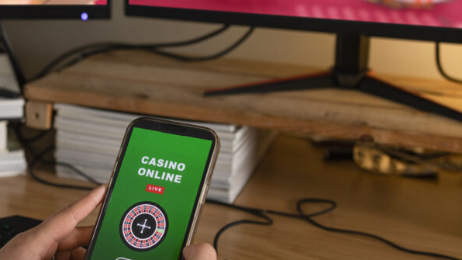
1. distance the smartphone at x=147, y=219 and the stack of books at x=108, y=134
approx 28 cm
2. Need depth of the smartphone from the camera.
I'd say 92 cm.
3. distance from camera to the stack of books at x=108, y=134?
Roughly 119 cm from the viewpoint.
